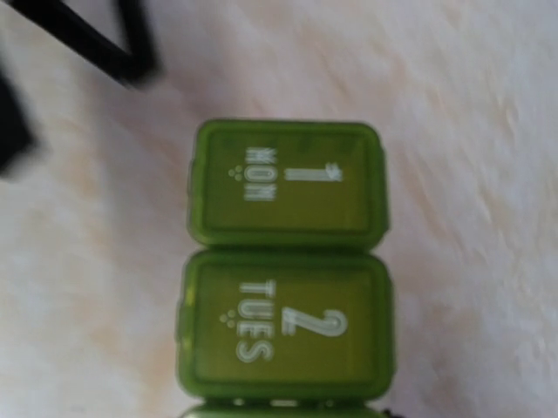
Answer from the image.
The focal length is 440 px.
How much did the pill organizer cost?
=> Can't tell from the photo.
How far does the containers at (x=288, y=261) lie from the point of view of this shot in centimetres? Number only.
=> 8.5
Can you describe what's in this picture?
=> A green weekly pill organizer with see-through lids marked with days and numbers lies on a pale mottled surface, with blurry black parts at the upper left.
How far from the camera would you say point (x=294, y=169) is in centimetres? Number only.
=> 9.0
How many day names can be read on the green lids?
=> Two day names can be read.
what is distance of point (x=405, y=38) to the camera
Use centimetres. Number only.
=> 34.0
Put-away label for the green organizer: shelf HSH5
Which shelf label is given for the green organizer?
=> Shelf HSH5
